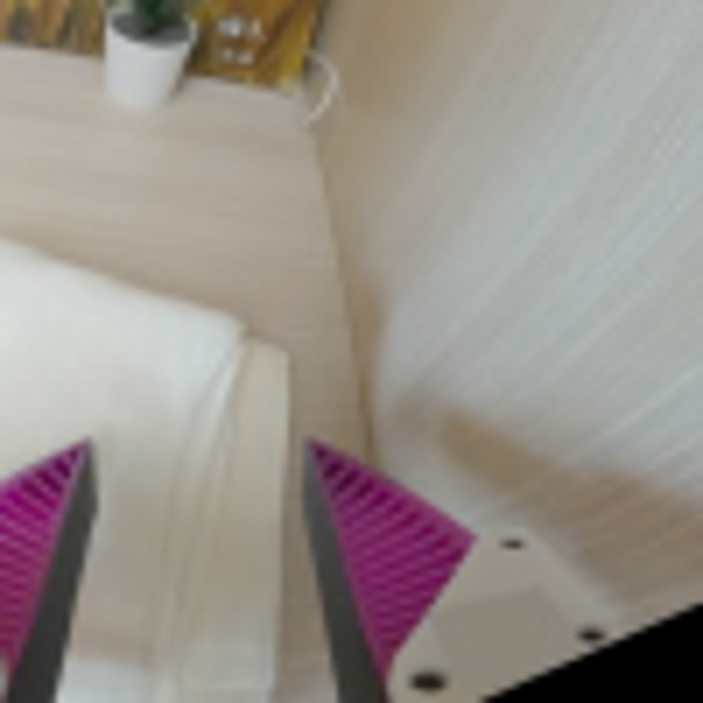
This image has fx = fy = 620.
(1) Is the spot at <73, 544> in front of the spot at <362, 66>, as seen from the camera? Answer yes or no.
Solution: Yes
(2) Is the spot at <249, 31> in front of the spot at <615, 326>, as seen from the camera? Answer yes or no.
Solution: No
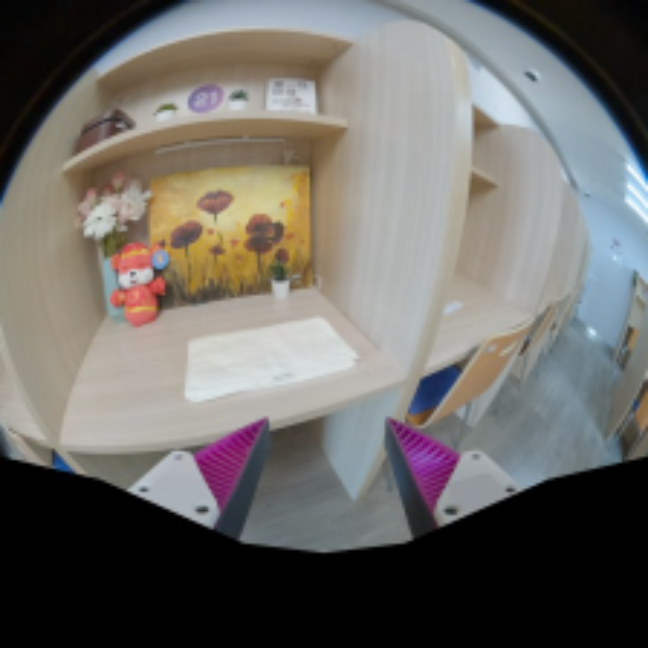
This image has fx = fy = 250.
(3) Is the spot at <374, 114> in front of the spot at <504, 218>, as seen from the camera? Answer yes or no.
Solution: Yes
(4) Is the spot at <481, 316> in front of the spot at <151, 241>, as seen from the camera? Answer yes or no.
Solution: No
